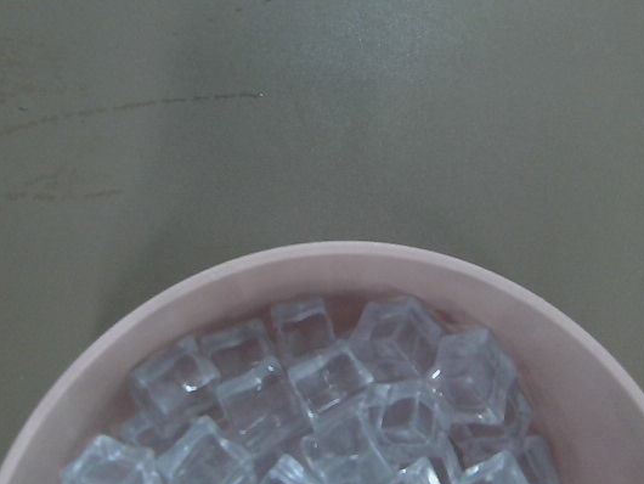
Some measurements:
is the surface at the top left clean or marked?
marked, with brownish scuffs

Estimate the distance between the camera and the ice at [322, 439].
It's roughly 185 mm from the lens.

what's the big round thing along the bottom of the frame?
a pink bowl

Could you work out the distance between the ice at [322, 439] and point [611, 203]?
It comes to 179 mm.

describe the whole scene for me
A pale pink round container sits on a plain grey surface, cut off by the bottom of the image. It holds a pile of clear cubes that look like ice or plastic imitation ice. The grey surface has a few brownish scratch-like marks at the upper left.

